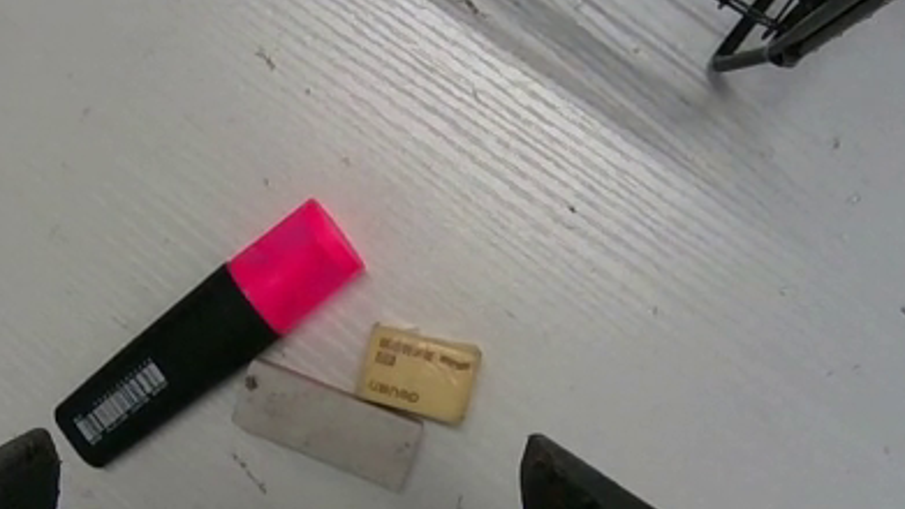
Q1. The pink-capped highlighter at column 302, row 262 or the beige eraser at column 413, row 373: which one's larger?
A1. The pink-capped highlighter.

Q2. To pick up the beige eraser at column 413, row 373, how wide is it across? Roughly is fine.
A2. 2 cm.

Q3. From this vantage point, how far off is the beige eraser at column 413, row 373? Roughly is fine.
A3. 26 cm.

